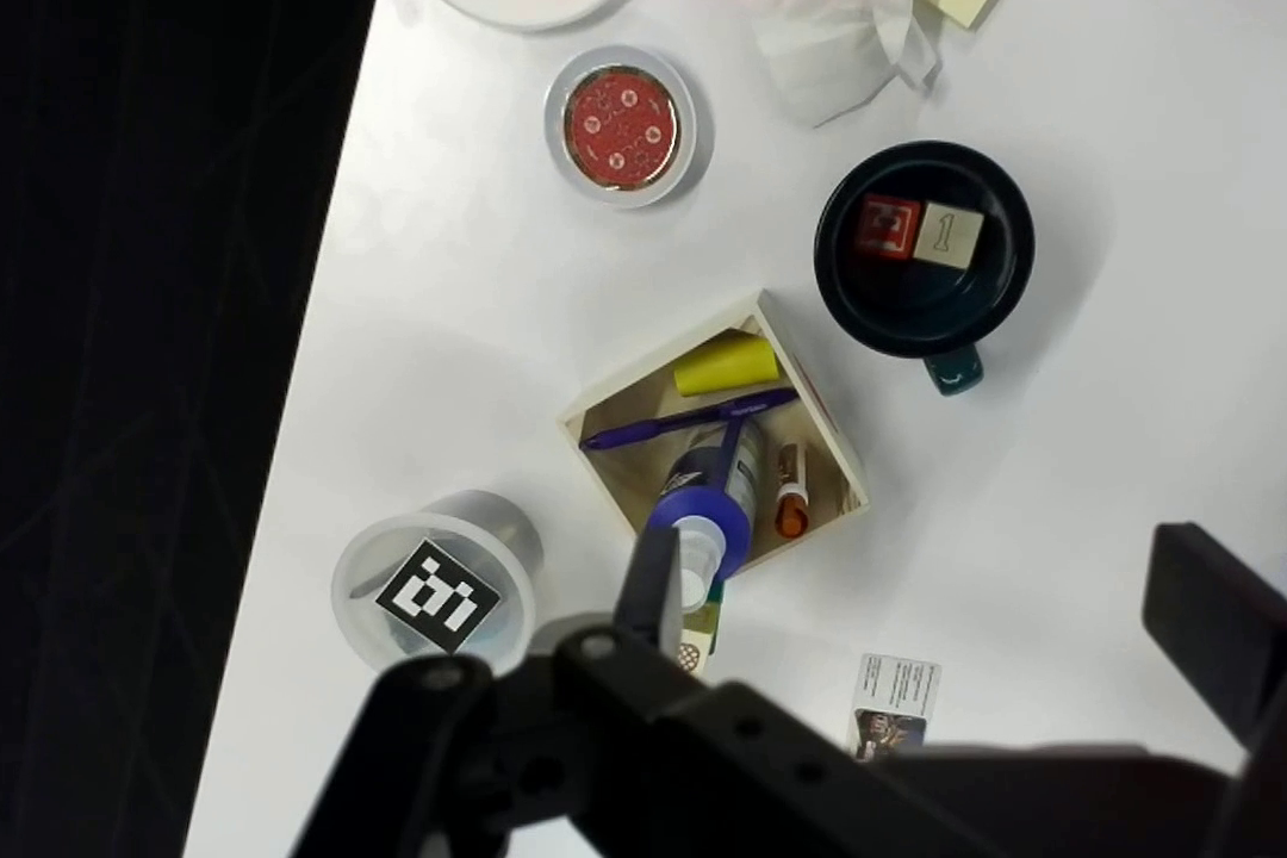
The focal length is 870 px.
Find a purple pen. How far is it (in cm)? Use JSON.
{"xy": [753, 403], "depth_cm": 51.0}
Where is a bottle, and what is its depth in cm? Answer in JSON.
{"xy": [706, 504], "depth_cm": 41.2}
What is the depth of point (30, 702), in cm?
156.8
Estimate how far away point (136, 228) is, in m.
1.297
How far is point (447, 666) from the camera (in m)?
0.107
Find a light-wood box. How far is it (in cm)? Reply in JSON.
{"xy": [838, 486], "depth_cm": 52.2}
